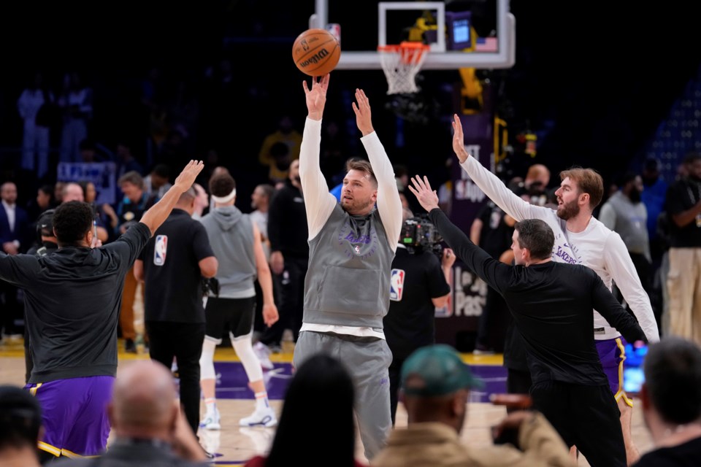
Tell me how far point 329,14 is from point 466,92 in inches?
487

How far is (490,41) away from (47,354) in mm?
12842

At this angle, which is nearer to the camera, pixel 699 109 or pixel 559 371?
pixel 559 371

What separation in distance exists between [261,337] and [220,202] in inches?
253

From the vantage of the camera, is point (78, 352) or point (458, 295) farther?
point (458, 295)

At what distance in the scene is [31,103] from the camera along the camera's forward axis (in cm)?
3362

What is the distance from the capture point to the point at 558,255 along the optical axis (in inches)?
483

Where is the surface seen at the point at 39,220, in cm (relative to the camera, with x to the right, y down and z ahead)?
(-213, -9, 1320)

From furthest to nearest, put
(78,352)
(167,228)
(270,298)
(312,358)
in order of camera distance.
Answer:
(270,298)
(167,228)
(78,352)
(312,358)

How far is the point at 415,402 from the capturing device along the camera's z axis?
633cm

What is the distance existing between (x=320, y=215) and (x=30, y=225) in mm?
16092

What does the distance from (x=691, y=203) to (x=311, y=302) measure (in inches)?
486

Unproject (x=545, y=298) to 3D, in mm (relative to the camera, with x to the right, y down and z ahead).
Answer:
(1072, 360, 10609)

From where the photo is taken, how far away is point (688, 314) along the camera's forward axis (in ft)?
76.2

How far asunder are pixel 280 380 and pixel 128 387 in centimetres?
1487

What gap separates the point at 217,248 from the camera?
17.5 meters

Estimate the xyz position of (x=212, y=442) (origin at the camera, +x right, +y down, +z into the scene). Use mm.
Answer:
(-1116, 1697, 15617)

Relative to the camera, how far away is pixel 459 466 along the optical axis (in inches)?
241

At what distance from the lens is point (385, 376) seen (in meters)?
11.2

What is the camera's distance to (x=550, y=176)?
34562 millimetres

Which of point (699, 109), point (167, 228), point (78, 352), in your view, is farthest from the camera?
point (699, 109)

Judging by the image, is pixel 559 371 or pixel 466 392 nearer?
pixel 466 392

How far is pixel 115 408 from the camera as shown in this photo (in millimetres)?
5879
